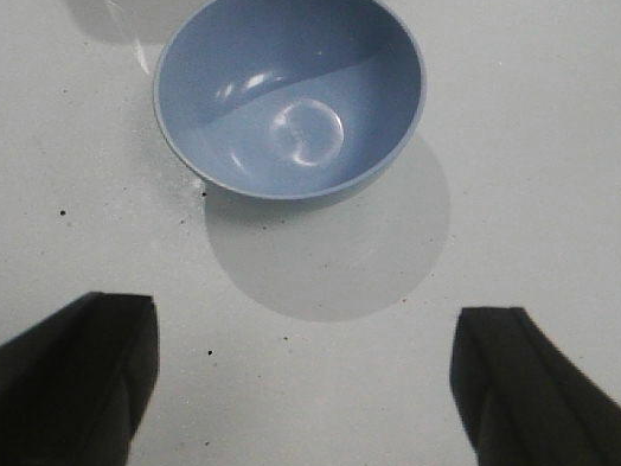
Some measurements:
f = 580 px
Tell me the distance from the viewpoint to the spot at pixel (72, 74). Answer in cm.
~36.7 cm.
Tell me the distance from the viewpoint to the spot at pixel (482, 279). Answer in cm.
~30.0 cm.
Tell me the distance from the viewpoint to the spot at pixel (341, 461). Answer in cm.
~27.0 cm.
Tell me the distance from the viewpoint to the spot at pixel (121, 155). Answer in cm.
~34.2 cm.
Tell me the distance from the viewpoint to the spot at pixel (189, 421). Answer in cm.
~28.0 cm.
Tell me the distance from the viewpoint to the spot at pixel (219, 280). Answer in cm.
~30.7 cm.
